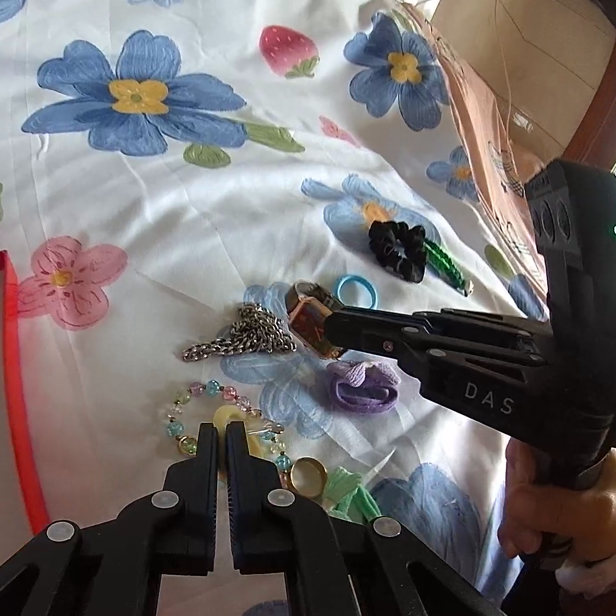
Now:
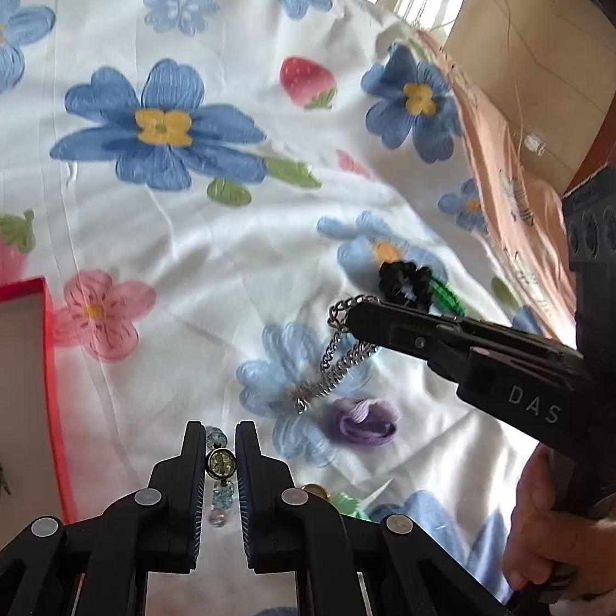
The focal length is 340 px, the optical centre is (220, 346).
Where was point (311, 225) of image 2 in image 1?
[295, 186]
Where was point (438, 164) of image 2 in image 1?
[425, 132]
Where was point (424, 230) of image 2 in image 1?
[413, 195]
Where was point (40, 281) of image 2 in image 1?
[3, 254]
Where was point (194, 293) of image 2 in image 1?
[169, 254]
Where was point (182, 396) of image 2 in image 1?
[155, 362]
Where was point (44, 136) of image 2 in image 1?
[16, 112]
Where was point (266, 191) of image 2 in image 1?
[246, 154]
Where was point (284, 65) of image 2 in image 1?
[264, 34]
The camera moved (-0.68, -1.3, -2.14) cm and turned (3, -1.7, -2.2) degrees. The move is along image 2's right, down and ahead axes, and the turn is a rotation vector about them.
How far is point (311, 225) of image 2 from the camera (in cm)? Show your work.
Match in image 1: (295, 186)
Lens distortion: too large to triangulate
Estimated depth ~ 34.2 cm
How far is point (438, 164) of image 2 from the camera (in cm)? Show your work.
Match in image 1: (425, 132)
Lens distortion: too large to triangulate
Estimated depth ~ 50.2 cm
